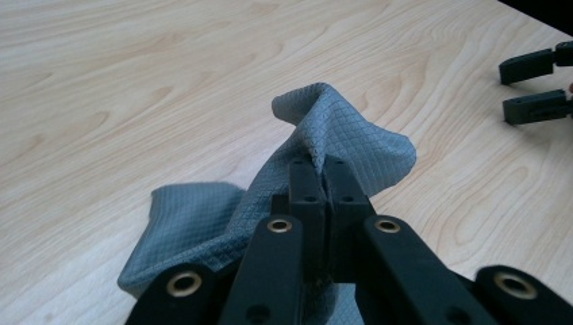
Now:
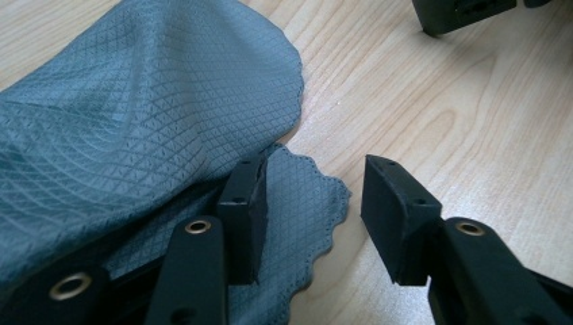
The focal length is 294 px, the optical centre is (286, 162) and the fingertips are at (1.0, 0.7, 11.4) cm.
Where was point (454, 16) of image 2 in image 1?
[529, 116]
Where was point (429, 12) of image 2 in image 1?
[512, 112]
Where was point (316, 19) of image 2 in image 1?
[441, 102]
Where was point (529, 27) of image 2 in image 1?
[569, 129]
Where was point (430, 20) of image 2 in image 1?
[512, 116]
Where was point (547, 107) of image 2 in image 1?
out of view
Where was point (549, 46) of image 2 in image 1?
out of view
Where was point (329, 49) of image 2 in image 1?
[451, 121]
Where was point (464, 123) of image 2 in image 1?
[533, 176]
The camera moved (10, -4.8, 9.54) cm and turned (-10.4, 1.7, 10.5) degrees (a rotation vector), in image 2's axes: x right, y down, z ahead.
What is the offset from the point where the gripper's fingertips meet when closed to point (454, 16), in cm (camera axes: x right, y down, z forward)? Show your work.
Same point in image 1: (529, 116)
Lens distortion: small
With the camera's turn undone = (529, 116) rotated by (10.4, -1.7, -10.5) degrees = (511, 16)
Shift in x = 511 - 454 = 57 px
Pixels from centre = 511 - 286 = 225 px
Depth = (focal length · move right - pixels from centre · move ahead) / shift = (294 · 10 - 225 · 9.54) / 57 = (2940 - 2146.5) / 57 = 793.5 / 57 = 13.9 cm
Right of the camera = (x - centre x) · depth / focal length = (454 - 286) · 13.9 / 294 = 7.9 cm
Down from the camera = (y - centre y) · depth / focal length = (16 - 162) · 13.9 / 294 = -6.9 cm
From the fingertips = (right, down, depth) - fingertips = (7.9, -6.9, 13.9) - (1.0, 0.7, 11.4) = (6.9, -7.6, 2.5) cm
If I closed now, would that point be between the fingertips? no
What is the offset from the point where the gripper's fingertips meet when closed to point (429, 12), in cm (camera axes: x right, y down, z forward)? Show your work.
Same point in image 1: (512, 112)
Lens distortion: small
With the camera's turn undone = (512, 112) rotated by (10.4, -1.7, -10.5) degrees = (494, 15)
Shift in x = 494 - 429 = 65 px
Pixels from centre = 494 - 286 = 208 px
Depth = (focal length · move right - pixels from centre · move ahead) / shift = (294 · 10 - 208 · 9.54) / 65 = (2940 - 1984.32) / 65 = 955.68 / 65 = 14.7 cm
Right of the camera = (x - centre x) · depth / focal length = (429 - 286) · 14.7 / 294 = 7.1 cm
Down from the camera = (y - centre y) · depth / focal length = (12 - 162) · 14.7 / 294 = -7.5 cm
From the fingertips = (right, down, depth) - fingertips = (7.1, -7.5, 14.7) - (1.0, 0.7, 11.4) = (6.1, -8.2, 3.3) cm
If I closed now, would that point be between the fingertips? no
